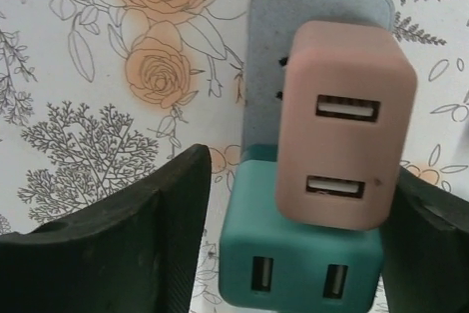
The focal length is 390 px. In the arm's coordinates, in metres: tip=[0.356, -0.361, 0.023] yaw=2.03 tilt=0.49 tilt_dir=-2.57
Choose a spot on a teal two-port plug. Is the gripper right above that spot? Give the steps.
Teal two-port plug: at (287, 265)
Going straight down, the gripper lands at: (285, 155)
Error right in the picture ≈ 0.005 m
Error up in the picture ≈ 0.003 m
Picture right, in the arm's axes = (cos(yaw), sin(yaw)) = (cos(2.03), sin(2.03)) = (-0.443, 0.896)
Picture up, in the arm's axes = (-sin(yaw), cos(yaw)) = (-0.896, -0.443)
Move = error right · picture right + error up · picture up = 0.005 · (-0.443, 0.896) + 0.003 · (-0.896, -0.443) = (-0.005, 0.003) m
Goal = tip + move = (0.356, -0.361) + (-0.005, 0.003) = (0.351, -0.358) m
Distance to move = √((-0.005)² + 0.003²) = 0.006 m
Lined up (within 0.02 m)? 0.006 < 0.02, so yes
